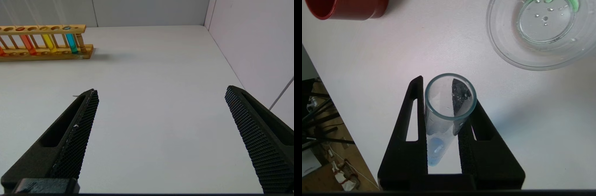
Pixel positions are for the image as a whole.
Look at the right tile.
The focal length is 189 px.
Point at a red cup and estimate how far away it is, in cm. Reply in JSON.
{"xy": [344, 0], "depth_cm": 22.3}
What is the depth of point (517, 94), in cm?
21.4
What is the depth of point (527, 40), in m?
0.20
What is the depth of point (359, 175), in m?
2.15
